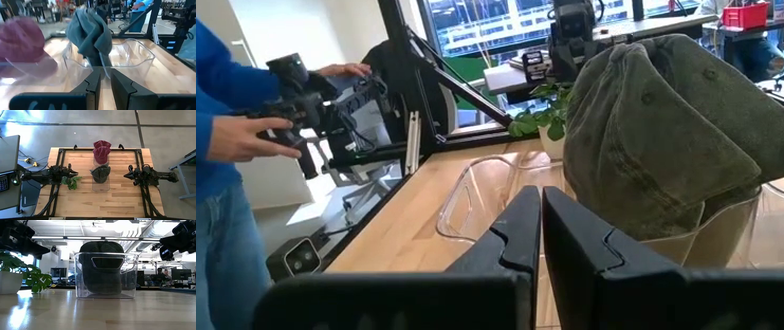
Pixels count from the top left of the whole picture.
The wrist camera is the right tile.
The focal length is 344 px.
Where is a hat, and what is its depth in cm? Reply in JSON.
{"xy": [675, 130], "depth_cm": 21.0}
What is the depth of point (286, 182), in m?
3.218
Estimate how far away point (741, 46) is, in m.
2.583
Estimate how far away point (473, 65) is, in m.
3.722
